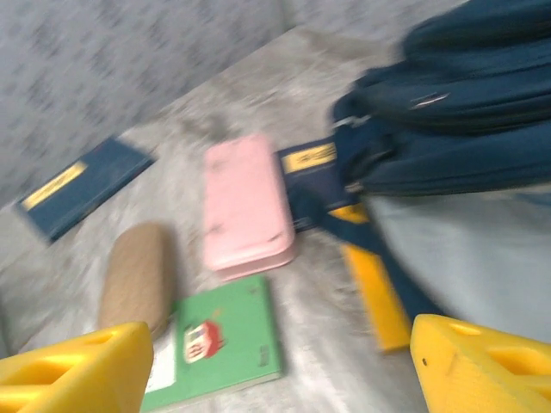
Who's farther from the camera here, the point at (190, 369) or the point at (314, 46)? the point at (314, 46)
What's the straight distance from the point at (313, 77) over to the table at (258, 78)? around 11.0 cm
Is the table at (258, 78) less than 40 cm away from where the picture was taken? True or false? false
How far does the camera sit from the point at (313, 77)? around 58.1 cm
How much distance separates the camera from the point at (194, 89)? around 65.9 cm
